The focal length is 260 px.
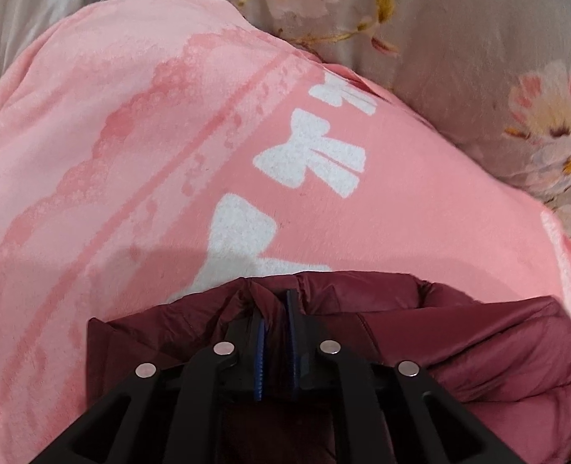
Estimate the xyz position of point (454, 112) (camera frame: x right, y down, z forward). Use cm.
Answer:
(28.2, -19.7, 32.1)

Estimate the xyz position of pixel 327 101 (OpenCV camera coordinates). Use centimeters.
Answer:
(5.1, -15.6, 27.5)

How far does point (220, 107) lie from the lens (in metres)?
0.207

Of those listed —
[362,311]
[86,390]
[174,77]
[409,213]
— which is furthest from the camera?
[409,213]

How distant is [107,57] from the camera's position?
156 millimetres

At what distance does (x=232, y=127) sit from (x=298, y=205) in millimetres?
96

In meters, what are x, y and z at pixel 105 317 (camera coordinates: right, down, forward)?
(-0.093, 0.044, 0.103)

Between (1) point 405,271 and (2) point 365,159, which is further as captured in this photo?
(2) point 365,159

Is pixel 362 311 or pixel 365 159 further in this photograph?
pixel 365 159

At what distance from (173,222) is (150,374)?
0.341ft

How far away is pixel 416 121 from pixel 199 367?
0.426 meters

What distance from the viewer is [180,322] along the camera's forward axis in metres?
0.111

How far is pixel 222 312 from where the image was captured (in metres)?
0.119

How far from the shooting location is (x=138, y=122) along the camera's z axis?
170 mm

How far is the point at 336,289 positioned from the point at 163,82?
0.701ft

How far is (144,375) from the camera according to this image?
60mm

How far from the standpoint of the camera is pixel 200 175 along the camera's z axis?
174mm

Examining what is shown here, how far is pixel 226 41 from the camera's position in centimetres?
22.2

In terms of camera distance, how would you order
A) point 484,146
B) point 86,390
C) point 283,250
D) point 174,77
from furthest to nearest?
point 484,146 > point 174,77 > point 283,250 > point 86,390

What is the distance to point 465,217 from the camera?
0.248 metres

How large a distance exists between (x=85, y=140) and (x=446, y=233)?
1.135ft

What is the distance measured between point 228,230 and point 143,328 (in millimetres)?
76

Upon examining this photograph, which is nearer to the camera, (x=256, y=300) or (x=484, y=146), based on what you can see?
(x=256, y=300)
